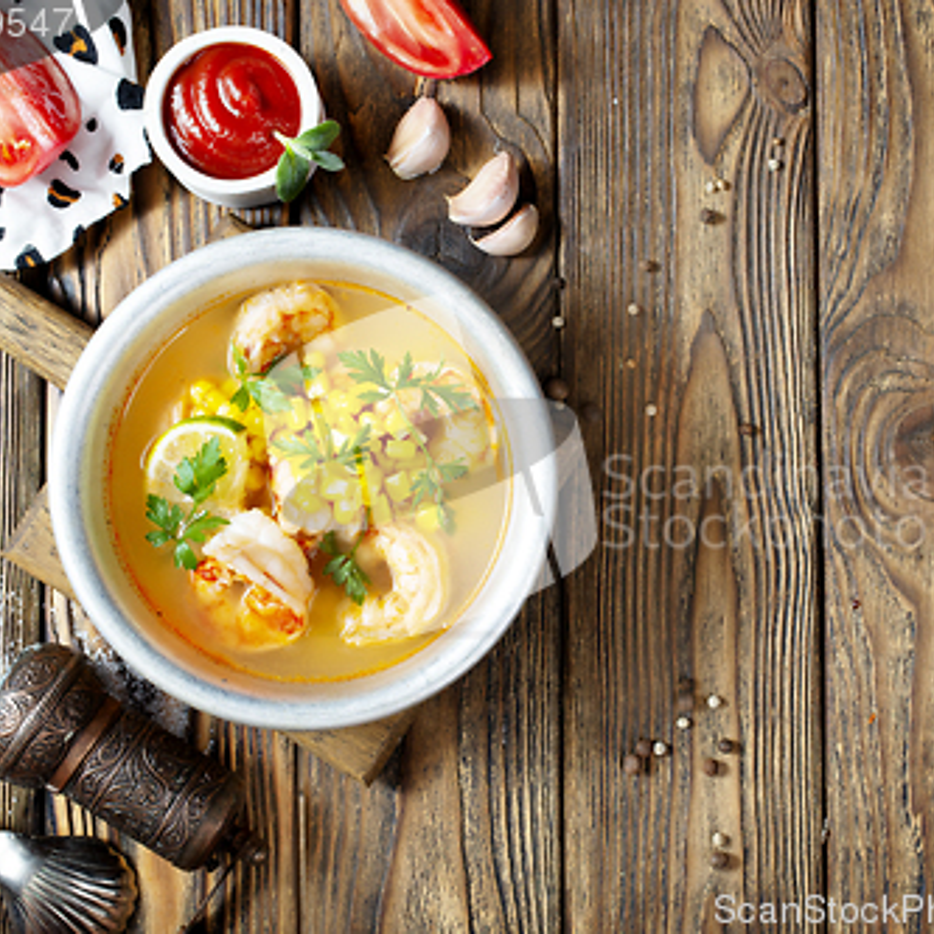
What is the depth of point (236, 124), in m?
0.999
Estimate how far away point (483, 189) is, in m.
1.016
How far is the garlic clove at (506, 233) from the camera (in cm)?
102.0
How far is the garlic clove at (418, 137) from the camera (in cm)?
101.9
